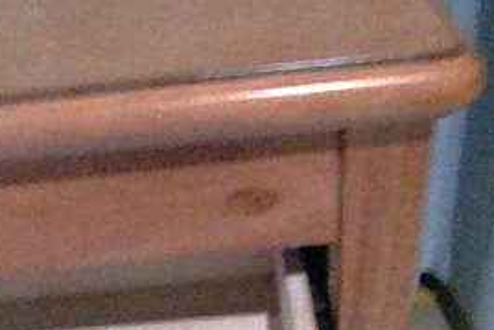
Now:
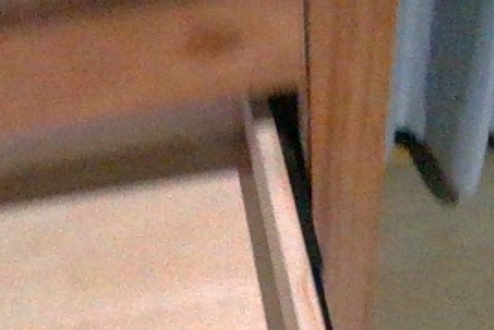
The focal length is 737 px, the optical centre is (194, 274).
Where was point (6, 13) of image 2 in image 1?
[62, 165]
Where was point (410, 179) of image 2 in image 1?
[434, 323]
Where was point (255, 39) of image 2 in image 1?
[291, 200]
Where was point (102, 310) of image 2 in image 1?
out of view
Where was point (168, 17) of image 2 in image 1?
[211, 177]
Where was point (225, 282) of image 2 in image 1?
out of view
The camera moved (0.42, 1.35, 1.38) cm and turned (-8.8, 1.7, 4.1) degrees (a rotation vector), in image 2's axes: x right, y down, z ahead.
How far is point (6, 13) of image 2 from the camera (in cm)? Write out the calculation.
In image 1: (62, 165)
Lens distortion: small
With the camera's turn undone = (62, 165) rotated by (8.8, -1.7, -4.1) degrees = (22, 56)
Parallax in y = 56 − 13 = 43 px
Pixels from centre = 56 − 274 = -218 px
Depth = (focal length × move down − pixels from centre × move ahead) / parallax = (737 × 1.35 − (-218) × 1.38) / 43 = (994.95 − (-300.84)) / 43 = 1295.79 / 43 = 30.1 cm
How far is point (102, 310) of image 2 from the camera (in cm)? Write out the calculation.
In image 1: out of view, so can't triangulate
Depth ≈ 40.7 cm
